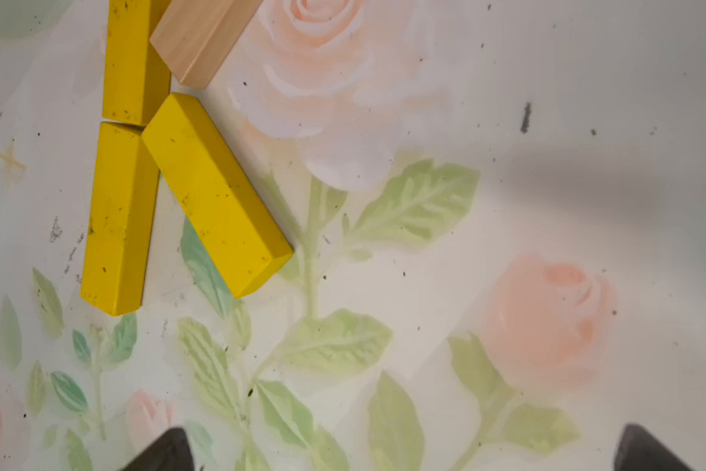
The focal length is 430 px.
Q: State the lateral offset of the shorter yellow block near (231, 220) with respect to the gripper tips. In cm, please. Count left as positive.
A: 8
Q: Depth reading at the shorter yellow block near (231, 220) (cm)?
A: 19
